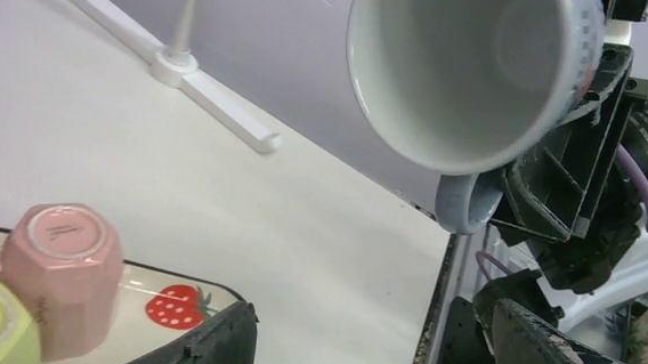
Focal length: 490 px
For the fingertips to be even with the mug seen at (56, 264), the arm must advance 12 centimetres.
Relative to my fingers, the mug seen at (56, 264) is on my left.
